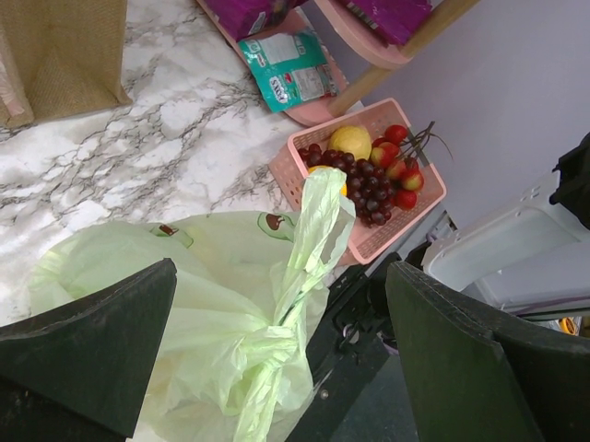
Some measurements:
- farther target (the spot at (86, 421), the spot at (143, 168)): the spot at (143, 168)
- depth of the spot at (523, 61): 22 inches
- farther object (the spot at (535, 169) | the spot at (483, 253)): the spot at (535, 169)
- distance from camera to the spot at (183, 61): 21 inches
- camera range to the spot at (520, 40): 22 inches
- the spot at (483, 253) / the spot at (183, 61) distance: 19 inches
